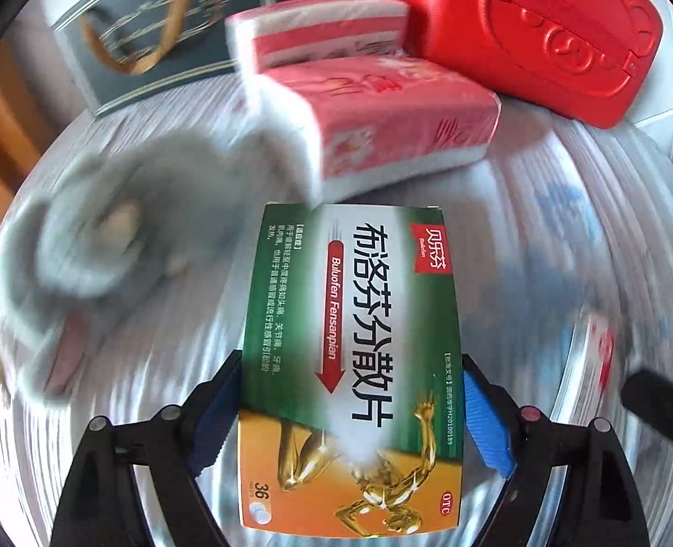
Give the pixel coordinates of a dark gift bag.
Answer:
(156,37)

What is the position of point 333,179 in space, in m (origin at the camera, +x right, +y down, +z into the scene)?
(-0.002, -0.042, 0.122)

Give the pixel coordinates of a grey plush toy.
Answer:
[105, 226]

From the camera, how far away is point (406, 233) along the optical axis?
114mm

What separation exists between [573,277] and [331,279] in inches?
5.73

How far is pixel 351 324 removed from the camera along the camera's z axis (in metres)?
0.10

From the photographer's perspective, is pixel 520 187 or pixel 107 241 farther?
pixel 520 187

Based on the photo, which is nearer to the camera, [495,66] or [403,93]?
[403,93]

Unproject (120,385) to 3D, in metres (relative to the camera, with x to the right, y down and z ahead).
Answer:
(-0.111, 0.056, 0.105)

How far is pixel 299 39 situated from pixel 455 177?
129 mm

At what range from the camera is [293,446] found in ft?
0.26

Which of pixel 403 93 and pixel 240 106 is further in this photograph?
pixel 240 106

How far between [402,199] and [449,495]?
0.14 metres

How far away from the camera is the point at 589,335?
10.2cm

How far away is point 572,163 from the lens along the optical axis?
0.17m

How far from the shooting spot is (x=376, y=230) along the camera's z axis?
115 millimetres

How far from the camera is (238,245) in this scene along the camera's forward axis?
0.446ft

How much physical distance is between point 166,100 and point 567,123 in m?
0.43

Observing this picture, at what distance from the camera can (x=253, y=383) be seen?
90 millimetres
